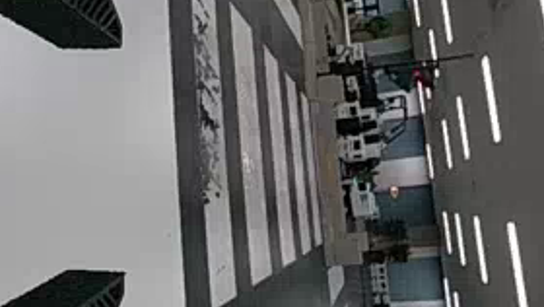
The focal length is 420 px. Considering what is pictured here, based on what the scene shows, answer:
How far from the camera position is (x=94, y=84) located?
488 mm

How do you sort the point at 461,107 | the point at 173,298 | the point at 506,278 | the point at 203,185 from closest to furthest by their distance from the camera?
the point at 173,298 → the point at 203,185 → the point at 506,278 → the point at 461,107

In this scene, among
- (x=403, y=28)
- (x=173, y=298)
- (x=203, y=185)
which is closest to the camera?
(x=173, y=298)

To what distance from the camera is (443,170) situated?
11.418 metres

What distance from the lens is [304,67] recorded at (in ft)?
21.656

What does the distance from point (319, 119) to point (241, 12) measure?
3.733 metres

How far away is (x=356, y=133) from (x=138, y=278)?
9.113 metres

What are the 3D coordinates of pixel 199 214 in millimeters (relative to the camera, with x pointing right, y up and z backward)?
(-421, -355, -2449)

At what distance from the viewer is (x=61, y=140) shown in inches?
16.84

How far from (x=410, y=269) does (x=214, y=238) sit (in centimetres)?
1388.9

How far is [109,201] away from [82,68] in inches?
5.98

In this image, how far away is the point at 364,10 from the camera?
52.169 ft

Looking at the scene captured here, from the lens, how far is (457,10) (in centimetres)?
768.3

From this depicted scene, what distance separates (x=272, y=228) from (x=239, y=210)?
85.9 centimetres

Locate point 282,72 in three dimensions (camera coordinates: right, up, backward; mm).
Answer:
(128, 965, -5061)

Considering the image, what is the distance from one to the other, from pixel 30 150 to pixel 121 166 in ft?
0.448

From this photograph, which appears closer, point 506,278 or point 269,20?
point 269,20

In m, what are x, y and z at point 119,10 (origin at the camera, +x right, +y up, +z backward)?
(-0.199, 0.187, -0.555)

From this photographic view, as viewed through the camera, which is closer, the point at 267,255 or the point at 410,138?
the point at 267,255

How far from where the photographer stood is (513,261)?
5856mm

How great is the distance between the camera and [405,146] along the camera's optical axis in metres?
15.404

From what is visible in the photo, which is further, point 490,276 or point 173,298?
point 490,276

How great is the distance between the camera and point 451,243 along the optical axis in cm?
1151.0
